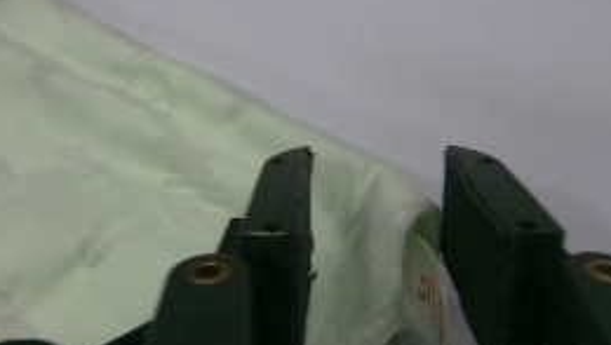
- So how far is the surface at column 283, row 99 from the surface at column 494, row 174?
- About 8.7 cm.
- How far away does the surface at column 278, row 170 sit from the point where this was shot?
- About 9.0 cm.
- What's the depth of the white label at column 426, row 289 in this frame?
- About 9.0 cm.
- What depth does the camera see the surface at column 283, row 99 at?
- About 15.9 cm.
